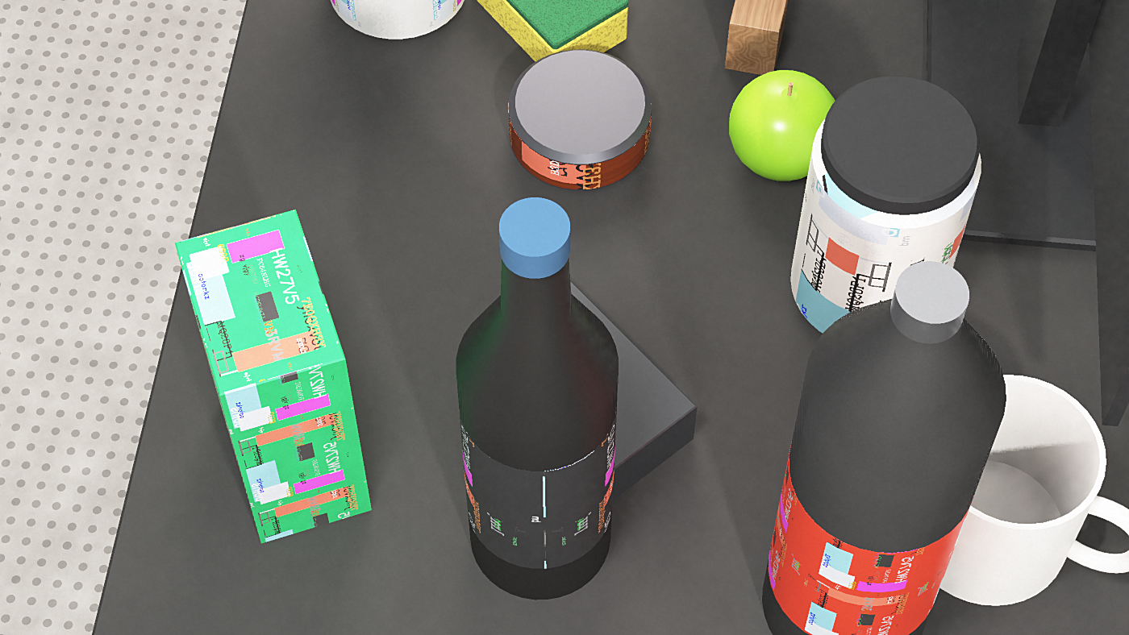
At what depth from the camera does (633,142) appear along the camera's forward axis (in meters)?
1.244

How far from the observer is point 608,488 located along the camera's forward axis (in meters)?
1.067

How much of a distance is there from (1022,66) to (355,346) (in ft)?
1.432

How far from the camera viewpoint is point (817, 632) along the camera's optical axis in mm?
1067

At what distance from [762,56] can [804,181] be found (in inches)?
3.36

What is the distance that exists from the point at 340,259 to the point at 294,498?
0.180m

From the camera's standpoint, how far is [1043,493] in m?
1.157

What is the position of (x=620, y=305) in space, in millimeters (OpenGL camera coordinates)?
(32, 7, -1224)

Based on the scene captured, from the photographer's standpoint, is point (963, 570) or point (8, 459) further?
point (8, 459)

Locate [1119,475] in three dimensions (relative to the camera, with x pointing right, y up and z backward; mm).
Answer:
(305, -87, -1167)

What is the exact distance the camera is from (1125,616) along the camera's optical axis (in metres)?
1.124

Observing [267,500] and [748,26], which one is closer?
[267,500]

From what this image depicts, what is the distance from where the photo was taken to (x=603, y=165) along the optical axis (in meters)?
1.242

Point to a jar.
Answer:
(882, 193)

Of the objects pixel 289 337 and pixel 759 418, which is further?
pixel 759 418

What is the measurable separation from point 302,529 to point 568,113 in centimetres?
29.5

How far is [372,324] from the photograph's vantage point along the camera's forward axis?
1.217 metres

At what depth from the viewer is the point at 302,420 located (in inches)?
41.29

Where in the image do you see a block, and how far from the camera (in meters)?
(755, 35), 1.279 meters
